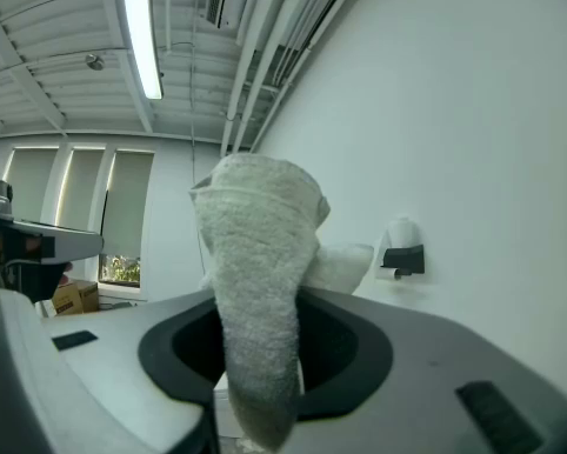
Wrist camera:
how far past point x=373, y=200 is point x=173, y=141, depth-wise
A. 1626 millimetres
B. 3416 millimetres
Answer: A. 1626 millimetres
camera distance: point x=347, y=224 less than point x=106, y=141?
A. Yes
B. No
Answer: A. Yes
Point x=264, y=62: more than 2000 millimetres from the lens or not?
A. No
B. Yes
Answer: A. No
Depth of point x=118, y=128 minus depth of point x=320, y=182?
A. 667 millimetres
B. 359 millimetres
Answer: A. 667 millimetres
